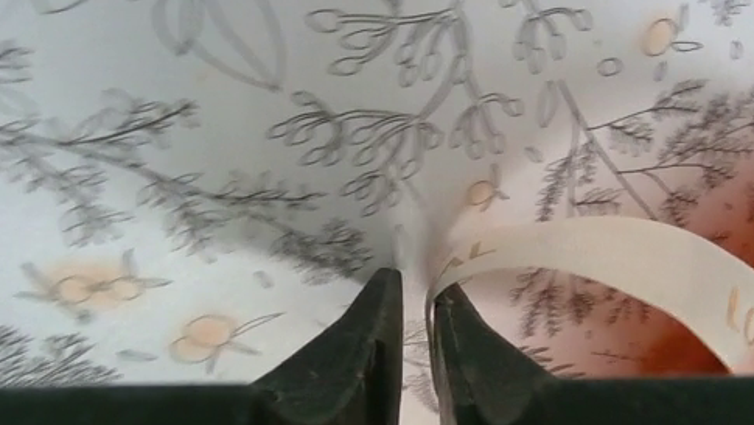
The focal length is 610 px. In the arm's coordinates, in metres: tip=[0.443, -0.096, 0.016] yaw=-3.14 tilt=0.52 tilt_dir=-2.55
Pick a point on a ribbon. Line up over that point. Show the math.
Ribbon: pixel (619, 254)
Spot straight below the gripper: (408, 273)
Gap right in the picture ≈ 0.062 m
Gap up in the picture ≈ -0.008 m (measured in the arm's xy plane; from this camera angle, the point appears above the landing spot)
Picture right, in the arm's axes = (cos(yaw), sin(yaw)) = (cos(-3.14), sin(-3.14)) = (-1.000, -0.002)
Picture up, in the arm's axes = (-sin(yaw), cos(yaw)) = (0.002, -1.000)
Move = gap right · picture right + gap up · picture up = 0.062 · (-1.000, -0.002) + (-0.008) · (0.002, -1.000) = (-0.062, 0.008) m
Target = tip + move = (0.443, -0.096) + (-0.062, 0.008) = (0.381, -0.088) m
Distance to move = √((-0.062)² + 0.008²) = 0.063 m
Already lined up (within 0.02 m)? 0.063 ≥ 0.02, so no
